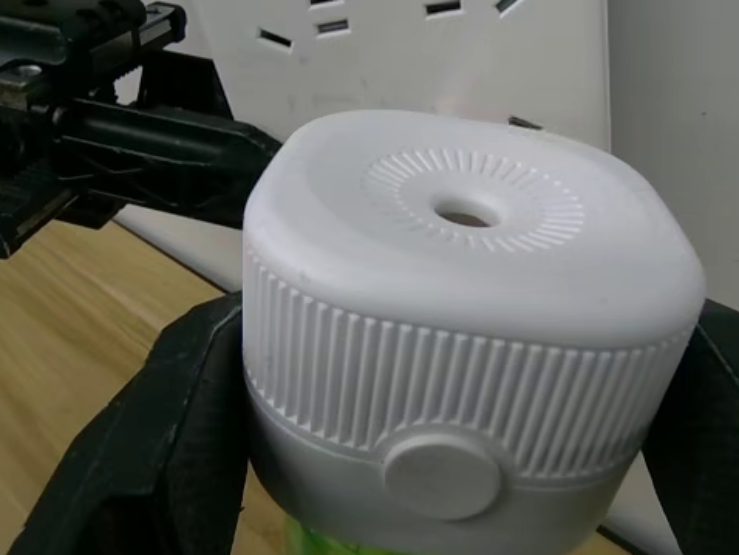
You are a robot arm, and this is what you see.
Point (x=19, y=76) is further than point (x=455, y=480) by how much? approximately 7.0 centimeters
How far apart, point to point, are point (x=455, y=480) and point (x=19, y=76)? approximately 13.4 centimeters
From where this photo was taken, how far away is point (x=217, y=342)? approximately 7.8 centimeters
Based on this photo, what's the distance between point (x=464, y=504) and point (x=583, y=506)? approximately 1.5 centimeters
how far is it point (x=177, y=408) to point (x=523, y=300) approximately 3.9 centimeters
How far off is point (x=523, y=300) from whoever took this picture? approximately 6.2 centimeters
